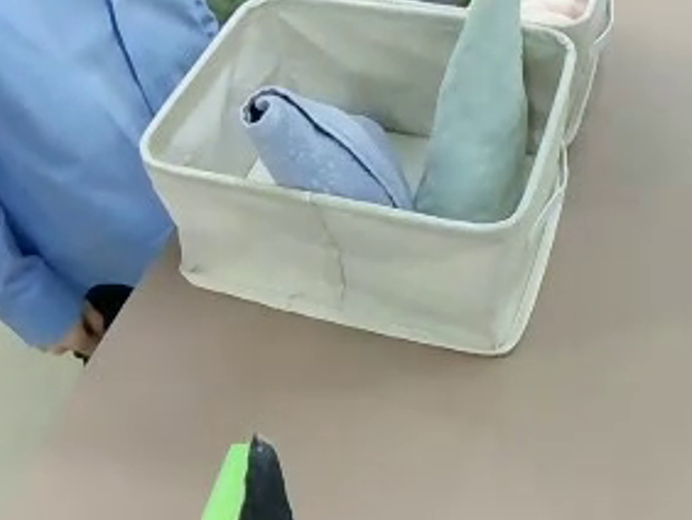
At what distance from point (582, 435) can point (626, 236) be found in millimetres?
188

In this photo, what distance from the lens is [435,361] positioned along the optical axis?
64.5cm

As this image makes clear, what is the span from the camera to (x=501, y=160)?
0.644 m

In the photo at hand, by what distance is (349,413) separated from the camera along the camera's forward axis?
626mm

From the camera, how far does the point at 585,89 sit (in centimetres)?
75.9

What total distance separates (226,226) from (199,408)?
0.134m

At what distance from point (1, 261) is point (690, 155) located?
0.664m

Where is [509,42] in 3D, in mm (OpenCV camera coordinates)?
(115, -154, 609)

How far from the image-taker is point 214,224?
2.093ft

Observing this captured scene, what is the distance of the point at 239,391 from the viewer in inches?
25.40

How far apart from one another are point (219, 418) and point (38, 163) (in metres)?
0.300

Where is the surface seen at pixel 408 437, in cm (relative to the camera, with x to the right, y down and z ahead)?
(4.2, 12.4, 60.9)

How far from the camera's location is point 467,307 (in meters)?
0.604

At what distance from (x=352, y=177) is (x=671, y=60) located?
42.0 cm

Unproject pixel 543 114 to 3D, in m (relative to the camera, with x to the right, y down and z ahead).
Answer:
(0.162, -0.119, 0.711)

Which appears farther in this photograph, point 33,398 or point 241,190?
point 33,398

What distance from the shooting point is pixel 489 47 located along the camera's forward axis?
0.607 metres

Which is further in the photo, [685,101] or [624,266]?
[685,101]

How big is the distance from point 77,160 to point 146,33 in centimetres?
16.6

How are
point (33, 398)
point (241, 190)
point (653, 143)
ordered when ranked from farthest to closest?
point (33, 398) > point (653, 143) > point (241, 190)

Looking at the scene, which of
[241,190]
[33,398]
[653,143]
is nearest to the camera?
[241,190]

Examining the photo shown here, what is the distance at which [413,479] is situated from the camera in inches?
23.15

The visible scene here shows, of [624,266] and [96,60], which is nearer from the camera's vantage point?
[624,266]
